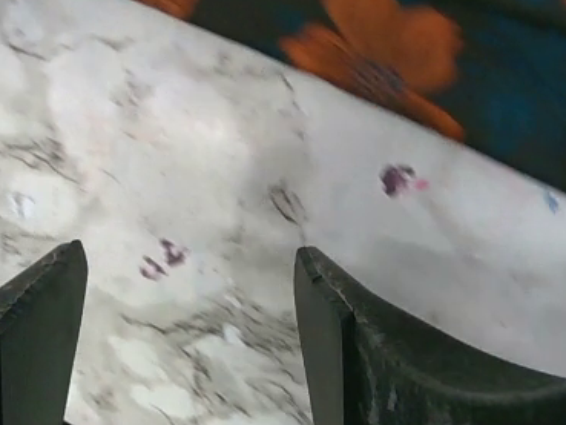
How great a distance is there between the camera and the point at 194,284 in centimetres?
20.2

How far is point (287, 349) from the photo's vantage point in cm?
19.5

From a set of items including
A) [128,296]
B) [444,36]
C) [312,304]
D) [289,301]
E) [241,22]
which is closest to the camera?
[312,304]

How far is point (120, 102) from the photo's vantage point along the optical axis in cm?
19.3

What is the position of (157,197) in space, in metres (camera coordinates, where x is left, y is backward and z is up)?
(0.042, -0.198, 0.005)

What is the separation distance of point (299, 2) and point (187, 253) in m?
0.09

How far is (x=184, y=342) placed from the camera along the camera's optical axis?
0.690ft

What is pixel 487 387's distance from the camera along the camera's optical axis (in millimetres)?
68

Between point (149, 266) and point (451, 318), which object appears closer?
point (451, 318)

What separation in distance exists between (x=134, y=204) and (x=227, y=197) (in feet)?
0.12

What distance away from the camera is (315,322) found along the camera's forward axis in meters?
0.12

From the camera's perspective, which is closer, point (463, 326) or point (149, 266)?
point (463, 326)

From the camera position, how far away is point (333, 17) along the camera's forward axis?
0.15 m

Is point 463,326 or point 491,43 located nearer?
point 491,43

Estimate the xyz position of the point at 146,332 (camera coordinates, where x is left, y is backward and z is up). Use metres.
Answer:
(0.050, -0.215, -0.043)

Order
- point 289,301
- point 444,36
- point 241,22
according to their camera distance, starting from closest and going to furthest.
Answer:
point 444,36, point 241,22, point 289,301

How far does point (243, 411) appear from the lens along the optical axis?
0.21 meters

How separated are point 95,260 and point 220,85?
0.08 m

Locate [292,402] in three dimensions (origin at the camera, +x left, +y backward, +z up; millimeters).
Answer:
(-3, -201, -62)

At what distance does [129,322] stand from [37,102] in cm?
8.7

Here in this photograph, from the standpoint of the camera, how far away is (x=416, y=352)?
3.37 inches

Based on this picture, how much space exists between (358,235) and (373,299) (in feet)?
0.22

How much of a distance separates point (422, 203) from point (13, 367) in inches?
4.43
